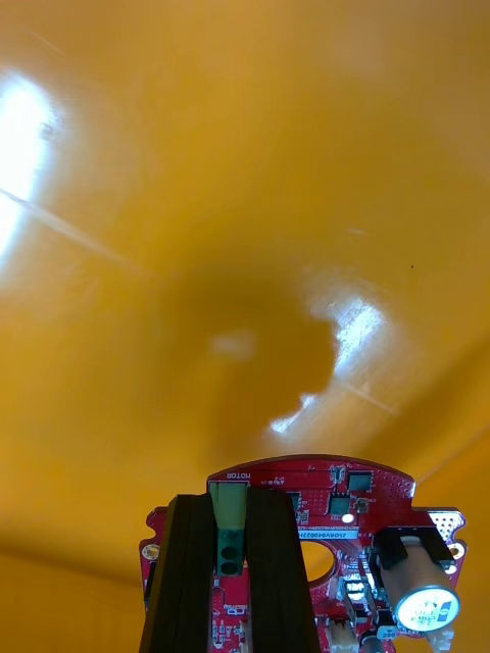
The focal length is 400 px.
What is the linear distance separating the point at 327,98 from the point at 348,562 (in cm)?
12.6

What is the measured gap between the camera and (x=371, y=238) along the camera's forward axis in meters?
0.119

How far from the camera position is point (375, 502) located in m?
0.108

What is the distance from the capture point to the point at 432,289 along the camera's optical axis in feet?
0.428

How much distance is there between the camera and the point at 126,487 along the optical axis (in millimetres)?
162

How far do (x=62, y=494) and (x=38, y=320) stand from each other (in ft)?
0.265

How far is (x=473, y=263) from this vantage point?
0.418 feet

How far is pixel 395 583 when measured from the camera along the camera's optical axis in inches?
3.95

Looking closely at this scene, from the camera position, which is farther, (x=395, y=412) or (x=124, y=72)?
(x=395, y=412)

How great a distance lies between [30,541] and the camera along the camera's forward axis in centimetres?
17.3

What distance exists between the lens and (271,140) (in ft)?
0.338

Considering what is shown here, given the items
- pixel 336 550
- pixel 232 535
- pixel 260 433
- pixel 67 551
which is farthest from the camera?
pixel 67 551

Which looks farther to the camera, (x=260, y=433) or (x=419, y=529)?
(x=260, y=433)

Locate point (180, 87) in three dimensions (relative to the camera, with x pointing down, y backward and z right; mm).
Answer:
(-55, -95, -13)

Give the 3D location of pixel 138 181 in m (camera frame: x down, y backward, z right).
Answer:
(-0.035, -0.105, -0.025)

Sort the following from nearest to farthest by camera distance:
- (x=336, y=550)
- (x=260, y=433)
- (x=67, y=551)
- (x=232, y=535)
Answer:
(x=232, y=535), (x=336, y=550), (x=260, y=433), (x=67, y=551)

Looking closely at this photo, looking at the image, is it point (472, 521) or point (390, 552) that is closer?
point (390, 552)

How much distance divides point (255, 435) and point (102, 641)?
12.0cm

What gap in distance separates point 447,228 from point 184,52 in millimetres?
88

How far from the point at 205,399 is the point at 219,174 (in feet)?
0.252

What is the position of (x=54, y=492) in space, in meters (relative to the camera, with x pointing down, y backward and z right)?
(0.070, -0.159, -0.072)

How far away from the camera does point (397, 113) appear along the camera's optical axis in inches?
4.06
